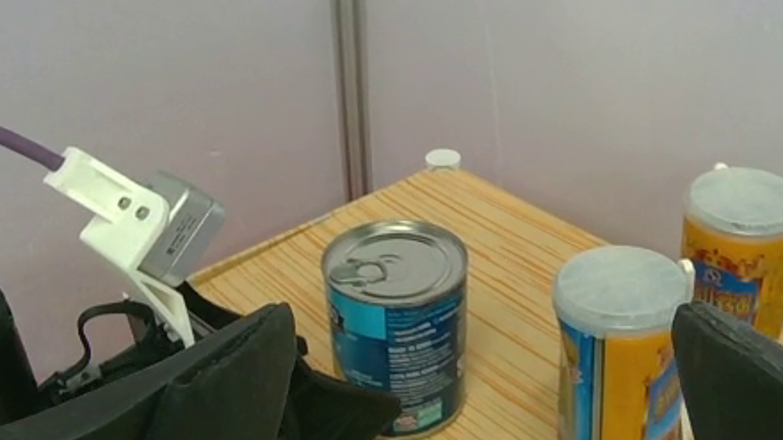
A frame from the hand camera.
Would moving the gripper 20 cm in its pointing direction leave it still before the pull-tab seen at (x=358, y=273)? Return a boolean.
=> false
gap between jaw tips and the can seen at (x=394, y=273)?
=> 25.6 cm
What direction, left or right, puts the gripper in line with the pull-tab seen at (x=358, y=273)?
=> left
